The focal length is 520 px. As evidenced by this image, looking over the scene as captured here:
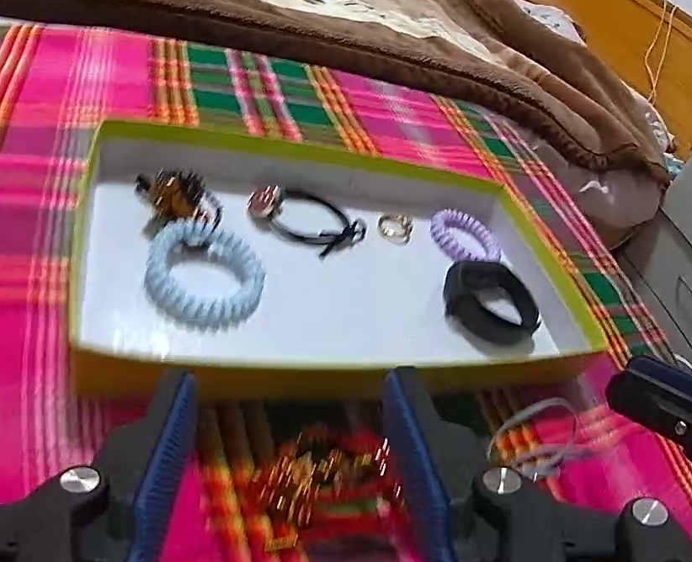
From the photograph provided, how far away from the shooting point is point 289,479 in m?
0.182

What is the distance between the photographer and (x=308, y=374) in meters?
0.192

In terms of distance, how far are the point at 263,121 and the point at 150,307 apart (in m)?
0.201

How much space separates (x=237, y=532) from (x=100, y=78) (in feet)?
1.040

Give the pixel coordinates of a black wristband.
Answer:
(494, 302)

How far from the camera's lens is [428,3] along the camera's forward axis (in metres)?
1.284

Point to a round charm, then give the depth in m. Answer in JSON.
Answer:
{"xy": [309, 214], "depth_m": 0.304}

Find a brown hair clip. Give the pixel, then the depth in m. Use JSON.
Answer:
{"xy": [174, 193], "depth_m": 0.241}

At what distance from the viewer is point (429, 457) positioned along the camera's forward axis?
9.0 centimetres

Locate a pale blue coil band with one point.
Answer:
[205, 277]

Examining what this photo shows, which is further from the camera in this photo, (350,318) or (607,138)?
(607,138)

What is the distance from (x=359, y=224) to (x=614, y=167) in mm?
756

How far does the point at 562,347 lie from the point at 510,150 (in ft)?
0.876

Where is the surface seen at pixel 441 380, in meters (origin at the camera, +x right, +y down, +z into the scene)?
(0.044, 0.045, 0.230)

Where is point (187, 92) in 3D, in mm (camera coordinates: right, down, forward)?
(-116, -140, 353)

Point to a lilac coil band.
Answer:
[465,235]

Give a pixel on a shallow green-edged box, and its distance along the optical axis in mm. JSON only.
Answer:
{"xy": [338, 369], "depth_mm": 195}

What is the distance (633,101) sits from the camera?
1.000m

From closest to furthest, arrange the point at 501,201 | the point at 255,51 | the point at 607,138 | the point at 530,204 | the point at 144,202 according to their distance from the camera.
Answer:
the point at 144,202, the point at 501,201, the point at 530,204, the point at 255,51, the point at 607,138

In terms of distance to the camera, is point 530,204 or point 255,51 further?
point 255,51

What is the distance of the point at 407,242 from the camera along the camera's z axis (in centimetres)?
32.4

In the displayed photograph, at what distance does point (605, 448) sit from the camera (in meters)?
0.272

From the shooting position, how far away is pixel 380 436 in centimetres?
22.2
